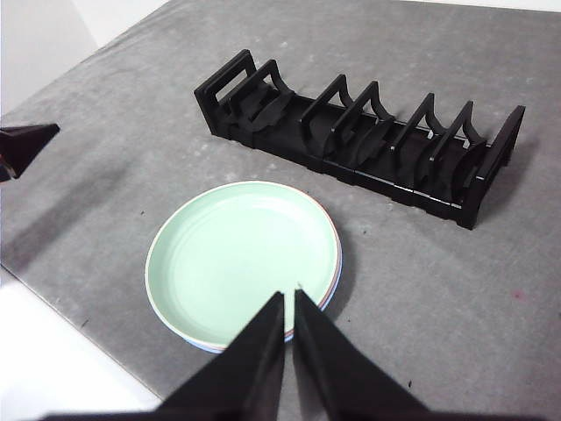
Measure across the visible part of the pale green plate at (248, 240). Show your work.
True span: about 20.6 cm
Edge pixels: (146, 282), (340, 245)
Span in pixels = sqrt((340 - 146)^2 + (282 - 245)^2) = 197 px
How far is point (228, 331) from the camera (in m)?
0.391
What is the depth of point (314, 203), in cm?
44.6
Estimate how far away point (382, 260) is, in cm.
42.3
